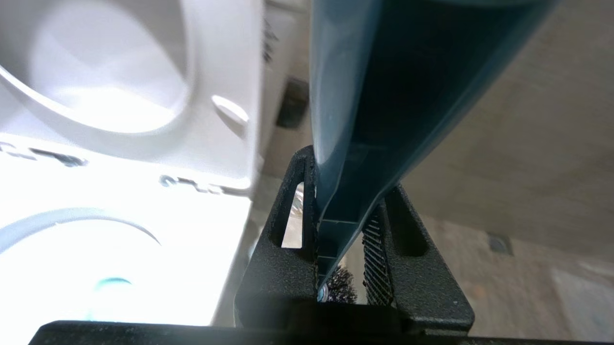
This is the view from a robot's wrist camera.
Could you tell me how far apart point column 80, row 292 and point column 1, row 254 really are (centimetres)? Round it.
15
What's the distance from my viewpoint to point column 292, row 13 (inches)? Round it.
13
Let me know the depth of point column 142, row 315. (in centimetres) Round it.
54
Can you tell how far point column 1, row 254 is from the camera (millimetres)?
431
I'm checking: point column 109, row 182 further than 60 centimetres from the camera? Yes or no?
No
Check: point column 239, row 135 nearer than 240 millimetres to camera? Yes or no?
No
